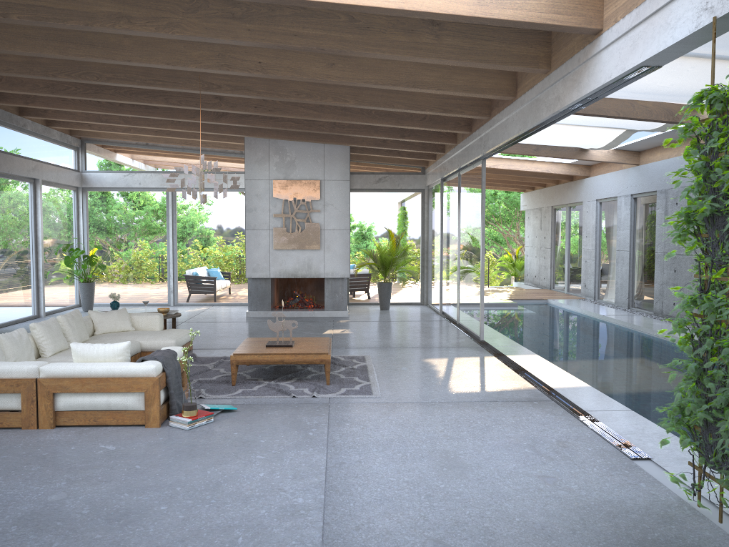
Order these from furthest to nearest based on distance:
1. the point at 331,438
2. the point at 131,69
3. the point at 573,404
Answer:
the point at 131,69
the point at 573,404
the point at 331,438

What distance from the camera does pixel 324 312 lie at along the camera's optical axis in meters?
12.5

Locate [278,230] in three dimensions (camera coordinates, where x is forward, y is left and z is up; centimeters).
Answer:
(1234, 168, 84)

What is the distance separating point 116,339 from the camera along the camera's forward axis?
7943 mm

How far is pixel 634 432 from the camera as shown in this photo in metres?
5.11

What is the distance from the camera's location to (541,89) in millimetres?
6253

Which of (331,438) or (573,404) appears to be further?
(573,404)

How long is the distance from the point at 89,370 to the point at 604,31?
4.84 m

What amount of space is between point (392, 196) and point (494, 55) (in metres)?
8.68

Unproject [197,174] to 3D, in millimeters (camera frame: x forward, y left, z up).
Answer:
(6840, 1800, 1064)

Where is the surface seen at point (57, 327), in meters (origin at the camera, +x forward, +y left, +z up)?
(6.92, 3.35, -0.59)

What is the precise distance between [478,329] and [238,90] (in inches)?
195

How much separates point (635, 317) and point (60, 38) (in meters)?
10.8

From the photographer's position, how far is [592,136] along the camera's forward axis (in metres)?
11.7

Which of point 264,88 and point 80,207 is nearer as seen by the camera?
point 264,88

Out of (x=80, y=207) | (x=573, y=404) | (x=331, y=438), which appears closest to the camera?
(x=331, y=438)

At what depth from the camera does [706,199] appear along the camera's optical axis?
3.38 meters

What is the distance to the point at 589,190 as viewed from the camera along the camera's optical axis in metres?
15.9

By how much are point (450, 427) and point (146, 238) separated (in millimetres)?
10970

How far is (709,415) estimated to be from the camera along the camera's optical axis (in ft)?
10.8

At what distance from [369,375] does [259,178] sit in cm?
634

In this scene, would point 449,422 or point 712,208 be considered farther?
point 449,422

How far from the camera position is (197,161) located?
14351 mm
